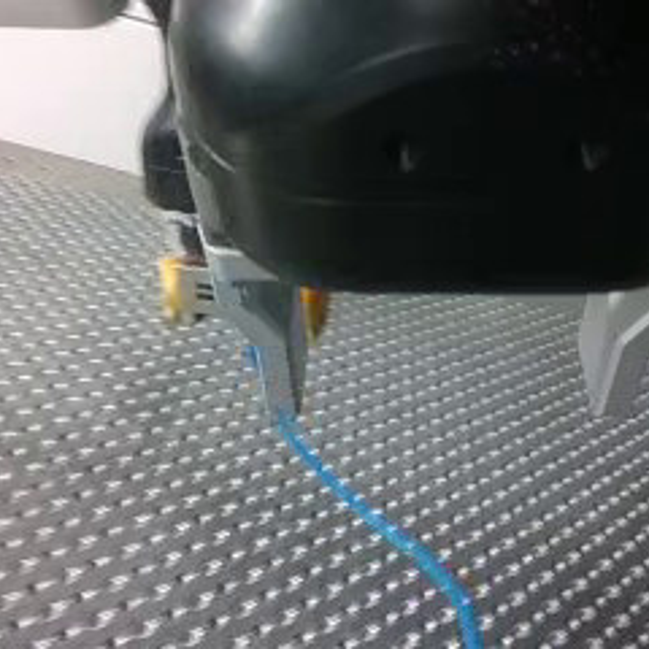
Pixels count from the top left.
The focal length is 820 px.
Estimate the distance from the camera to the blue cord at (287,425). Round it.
0.50m
